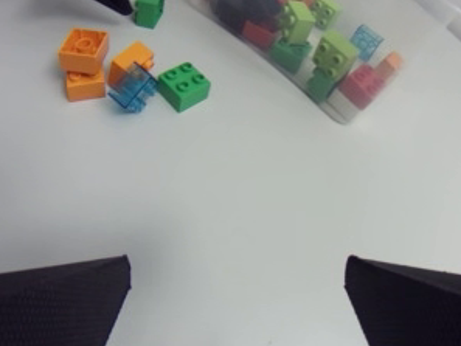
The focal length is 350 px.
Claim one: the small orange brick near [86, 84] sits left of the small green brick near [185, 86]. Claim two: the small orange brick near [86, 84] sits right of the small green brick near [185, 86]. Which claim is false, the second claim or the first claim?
the second claim

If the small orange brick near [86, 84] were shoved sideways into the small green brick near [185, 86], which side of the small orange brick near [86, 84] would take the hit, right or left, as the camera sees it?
right

